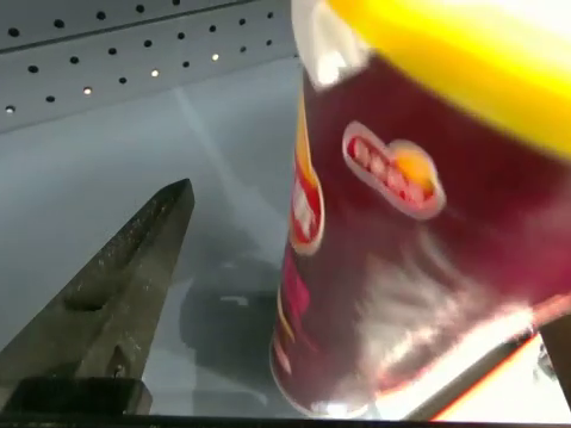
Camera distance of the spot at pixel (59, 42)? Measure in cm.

26.3 cm

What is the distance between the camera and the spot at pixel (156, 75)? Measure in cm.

31.0 cm

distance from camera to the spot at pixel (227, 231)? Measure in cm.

25.2 cm

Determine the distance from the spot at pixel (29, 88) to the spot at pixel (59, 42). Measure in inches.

1.5 in

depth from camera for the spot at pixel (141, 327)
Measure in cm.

9.4 cm

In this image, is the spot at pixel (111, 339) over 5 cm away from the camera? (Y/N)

Y

